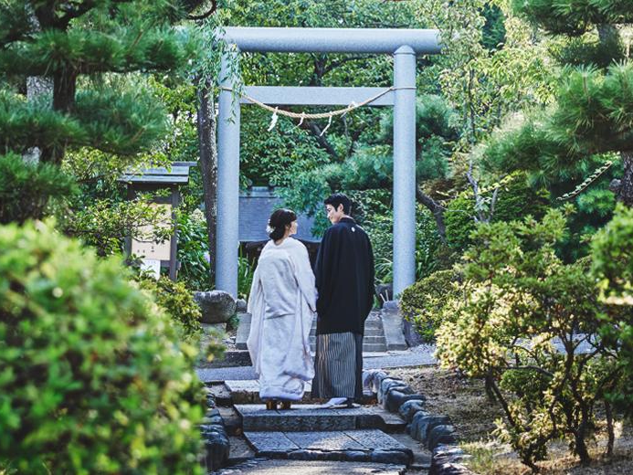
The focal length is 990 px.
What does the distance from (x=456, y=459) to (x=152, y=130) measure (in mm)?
2595

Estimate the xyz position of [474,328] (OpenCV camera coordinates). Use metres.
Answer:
(0.87, 0.50, 5.40)

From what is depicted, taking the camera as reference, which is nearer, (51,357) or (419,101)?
(51,357)

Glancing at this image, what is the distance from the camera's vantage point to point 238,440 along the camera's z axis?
294 inches

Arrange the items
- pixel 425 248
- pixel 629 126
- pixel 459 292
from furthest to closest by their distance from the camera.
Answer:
pixel 425 248
pixel 459 292
pixel 629 126

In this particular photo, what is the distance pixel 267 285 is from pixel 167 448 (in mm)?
5973

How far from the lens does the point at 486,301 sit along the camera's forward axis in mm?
5306

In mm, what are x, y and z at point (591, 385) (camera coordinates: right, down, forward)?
(1518, 820, 5443)

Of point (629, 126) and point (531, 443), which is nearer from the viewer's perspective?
point (531, 443)

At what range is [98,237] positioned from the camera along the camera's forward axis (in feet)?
28.4

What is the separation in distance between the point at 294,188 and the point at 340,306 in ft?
36.8

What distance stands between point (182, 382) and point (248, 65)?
16862 millimetres

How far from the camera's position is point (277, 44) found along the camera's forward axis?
47.0ft

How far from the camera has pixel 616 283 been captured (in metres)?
4.16

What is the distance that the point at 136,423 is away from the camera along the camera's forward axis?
249 centimetres

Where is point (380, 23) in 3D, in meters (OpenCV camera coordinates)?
(1.51, -5.05, 23.26)

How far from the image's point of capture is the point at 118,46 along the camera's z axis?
17.4ft

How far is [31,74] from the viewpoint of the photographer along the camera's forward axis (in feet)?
19.0

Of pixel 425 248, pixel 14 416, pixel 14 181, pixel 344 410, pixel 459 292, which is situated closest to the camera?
pixel 14 416

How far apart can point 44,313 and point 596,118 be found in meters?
4.63

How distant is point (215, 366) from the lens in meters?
12.1

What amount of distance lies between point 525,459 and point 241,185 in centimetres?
1838
